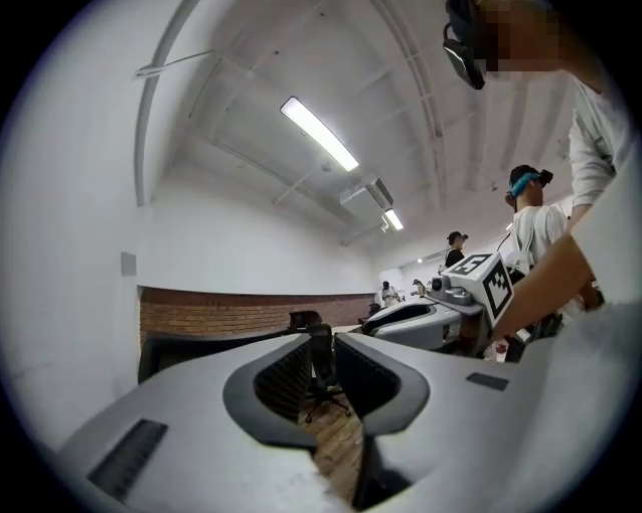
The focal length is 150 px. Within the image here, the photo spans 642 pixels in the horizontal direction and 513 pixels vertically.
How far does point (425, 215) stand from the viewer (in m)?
4.464

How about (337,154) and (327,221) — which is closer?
(337,154)

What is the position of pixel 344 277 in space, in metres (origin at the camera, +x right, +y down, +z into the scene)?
(0.627, 0.549, 3.967)

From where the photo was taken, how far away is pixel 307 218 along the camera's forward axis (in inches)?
139.53

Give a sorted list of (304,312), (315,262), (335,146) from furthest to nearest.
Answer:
(315,262), (335,146), (304,312)

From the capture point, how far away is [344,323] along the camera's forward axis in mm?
3455

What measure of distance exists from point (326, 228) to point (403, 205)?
2330 mm

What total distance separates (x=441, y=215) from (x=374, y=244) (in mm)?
2544

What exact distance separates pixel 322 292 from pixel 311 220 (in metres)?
1.737

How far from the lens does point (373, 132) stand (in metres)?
2.007

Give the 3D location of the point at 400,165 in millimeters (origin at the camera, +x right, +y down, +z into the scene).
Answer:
(1669, -1915, 2676)

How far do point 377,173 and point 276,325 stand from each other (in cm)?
345.0

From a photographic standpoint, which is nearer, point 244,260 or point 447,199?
point 244,260

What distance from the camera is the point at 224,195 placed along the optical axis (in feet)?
6.763

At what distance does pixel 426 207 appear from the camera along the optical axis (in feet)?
13.612

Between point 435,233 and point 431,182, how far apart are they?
1.788 m

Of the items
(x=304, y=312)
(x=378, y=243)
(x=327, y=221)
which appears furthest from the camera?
(x=378, y=243)

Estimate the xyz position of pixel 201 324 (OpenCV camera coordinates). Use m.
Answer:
(-1.404, 0.799, 1.435)

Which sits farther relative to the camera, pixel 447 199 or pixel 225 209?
pixel 447 199

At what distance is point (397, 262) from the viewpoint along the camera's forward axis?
15.955 ft

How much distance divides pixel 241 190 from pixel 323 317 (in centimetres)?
287.8

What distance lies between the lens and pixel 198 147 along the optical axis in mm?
1528

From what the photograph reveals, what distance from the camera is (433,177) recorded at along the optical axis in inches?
117.79
